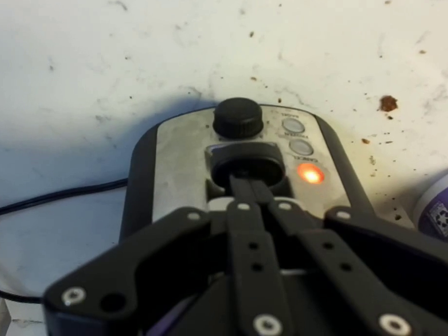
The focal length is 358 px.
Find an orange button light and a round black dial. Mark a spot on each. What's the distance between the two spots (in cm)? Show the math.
Orange button light: pixel (310, 173), depth ~ 17.8 cm
Round black dial: pixel (238, 118), depth ~ 19.2 cm
Difference in the image plane ~ 4.4 cm
Depth difference = 19.2 - 17.8 = 1.4 cm
Distance = sqrt(difference in the image plane**2 + depth difference**2) = sqrt(4.4**2 + 1.4**2) = 4.6 cm
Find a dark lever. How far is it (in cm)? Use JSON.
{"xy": [247, 154], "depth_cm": 18.5}
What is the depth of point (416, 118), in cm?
24.8
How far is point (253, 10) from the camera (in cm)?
20.9
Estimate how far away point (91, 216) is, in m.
0.326
